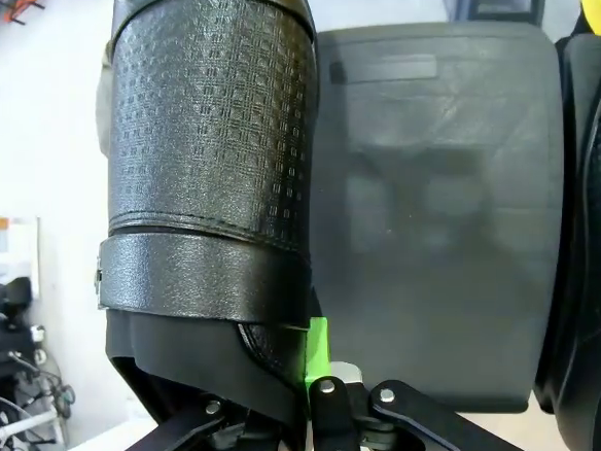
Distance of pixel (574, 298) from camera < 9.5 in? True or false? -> True.
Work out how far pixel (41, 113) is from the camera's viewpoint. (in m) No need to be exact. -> 1.97 m.
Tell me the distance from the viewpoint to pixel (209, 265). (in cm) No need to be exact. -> 9 cm.
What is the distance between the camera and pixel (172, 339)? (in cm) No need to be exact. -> 8 cm.
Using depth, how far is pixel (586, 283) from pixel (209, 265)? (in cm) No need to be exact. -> 19 cm.
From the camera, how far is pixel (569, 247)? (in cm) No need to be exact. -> 18 cm.
